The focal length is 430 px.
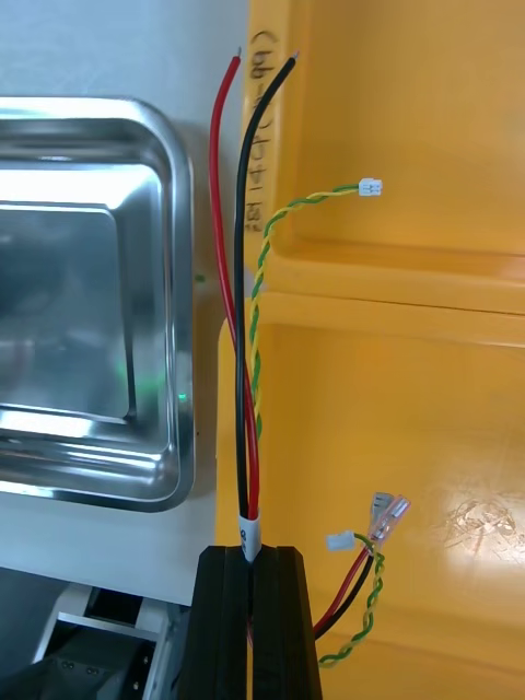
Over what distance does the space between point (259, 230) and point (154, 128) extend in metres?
0.084

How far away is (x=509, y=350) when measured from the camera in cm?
25.3

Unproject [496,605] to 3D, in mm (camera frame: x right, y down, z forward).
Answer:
(176, 186, 310)

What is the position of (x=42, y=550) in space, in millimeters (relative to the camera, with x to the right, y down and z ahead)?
(-184, 176, 373)

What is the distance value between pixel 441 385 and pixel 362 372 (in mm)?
48

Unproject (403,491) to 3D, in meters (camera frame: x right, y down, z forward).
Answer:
(0.102, 0.097, 0.293)

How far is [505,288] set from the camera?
0.600ft

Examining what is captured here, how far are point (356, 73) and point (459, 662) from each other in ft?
1.355

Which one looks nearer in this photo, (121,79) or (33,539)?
(121,79)

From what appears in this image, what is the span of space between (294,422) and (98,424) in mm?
144

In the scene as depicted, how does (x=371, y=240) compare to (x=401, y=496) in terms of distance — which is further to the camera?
(x=401, y=496)

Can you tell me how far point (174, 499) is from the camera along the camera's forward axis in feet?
0.955

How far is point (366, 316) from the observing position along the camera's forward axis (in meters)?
0.195

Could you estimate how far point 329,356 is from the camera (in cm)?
27.2

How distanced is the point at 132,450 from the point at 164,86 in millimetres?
238

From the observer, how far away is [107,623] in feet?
2.074

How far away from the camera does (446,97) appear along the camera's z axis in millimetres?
218

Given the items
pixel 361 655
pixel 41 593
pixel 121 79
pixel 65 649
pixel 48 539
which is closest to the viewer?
pixel 121 79

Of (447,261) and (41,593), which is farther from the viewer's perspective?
(41,593)

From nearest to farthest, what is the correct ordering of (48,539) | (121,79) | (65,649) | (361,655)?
(121,79) → (361,655) → (48,539) → (65,649)

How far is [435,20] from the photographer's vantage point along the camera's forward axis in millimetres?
208

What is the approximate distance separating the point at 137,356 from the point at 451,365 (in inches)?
7.95

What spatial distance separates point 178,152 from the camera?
8.68 inches
